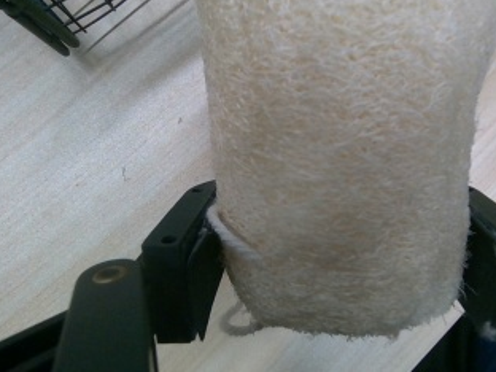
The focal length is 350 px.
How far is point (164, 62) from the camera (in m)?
0.13
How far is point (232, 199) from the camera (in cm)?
6.8
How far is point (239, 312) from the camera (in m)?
0.15
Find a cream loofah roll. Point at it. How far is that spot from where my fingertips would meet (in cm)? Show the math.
Where the fingertips would meet: pixel (325, 204), depth ≈ 11.4 cm
Cream loofah roll: pixel (345, 69), depth ≈ 5.2 cm
Ahead = object depth − fingertip depth = 5.2 − 11.4 = -6.2 cm
Right of the fingertips ≈ -0.2 cm
Down from the fingertips ≈ -2.4 cm
Distance = √(ahead² + right² + down²) = √((-6.2)² + (-0.2)² + (-2.4)²) = 6.7 cm
